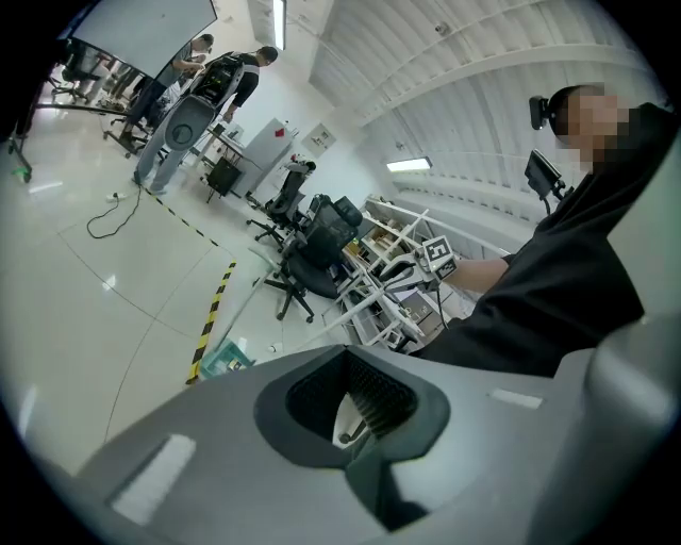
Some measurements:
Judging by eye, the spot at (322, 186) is 3.37 m from the camera.
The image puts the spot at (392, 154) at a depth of 3.21 m.
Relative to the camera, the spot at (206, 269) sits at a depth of 1.02 m.
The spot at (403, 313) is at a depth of 1.27 m.
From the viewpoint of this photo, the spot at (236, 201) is 2.44 m away.
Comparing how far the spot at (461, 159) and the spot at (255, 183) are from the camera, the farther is the spot at (255, 183).
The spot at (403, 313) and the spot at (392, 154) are 3.67 m apart.
